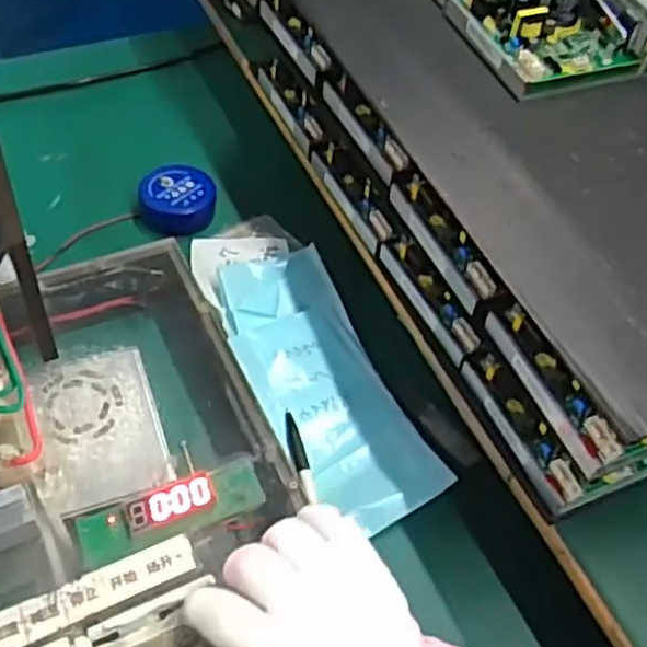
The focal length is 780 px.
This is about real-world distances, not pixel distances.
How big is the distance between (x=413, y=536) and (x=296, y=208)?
1.042ft

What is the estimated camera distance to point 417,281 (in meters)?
0.560

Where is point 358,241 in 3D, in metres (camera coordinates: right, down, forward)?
(0.027, -0.064, 0.603)

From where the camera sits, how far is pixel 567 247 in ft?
1.471

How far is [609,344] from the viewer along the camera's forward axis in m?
0.405

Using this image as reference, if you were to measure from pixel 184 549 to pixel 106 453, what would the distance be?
3.41 inches

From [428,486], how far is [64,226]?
38.6cm

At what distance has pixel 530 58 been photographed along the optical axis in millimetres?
514

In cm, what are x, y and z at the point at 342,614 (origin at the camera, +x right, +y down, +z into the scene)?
(0.9, 14.6, 39.3)

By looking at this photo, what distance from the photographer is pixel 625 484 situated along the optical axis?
483mm

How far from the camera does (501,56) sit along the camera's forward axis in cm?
52.2

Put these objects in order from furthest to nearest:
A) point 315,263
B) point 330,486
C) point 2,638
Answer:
point 315,263 > point 330,486 > point 2,638

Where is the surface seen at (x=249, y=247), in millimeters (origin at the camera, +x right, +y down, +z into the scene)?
(-63, -64, 661)

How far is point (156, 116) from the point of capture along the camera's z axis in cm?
78.4

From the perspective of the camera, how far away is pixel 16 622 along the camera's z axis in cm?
41.2

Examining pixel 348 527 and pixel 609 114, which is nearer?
pixel 348 527

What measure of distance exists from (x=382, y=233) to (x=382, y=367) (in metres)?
0.113

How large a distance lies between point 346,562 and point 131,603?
0.122 m

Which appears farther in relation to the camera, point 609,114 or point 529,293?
point 609,114

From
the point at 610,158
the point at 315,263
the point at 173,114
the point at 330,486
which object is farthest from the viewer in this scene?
the point at 173,114

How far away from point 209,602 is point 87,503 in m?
0.117

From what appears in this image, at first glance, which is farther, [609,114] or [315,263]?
[315,263]

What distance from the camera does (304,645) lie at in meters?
0.387
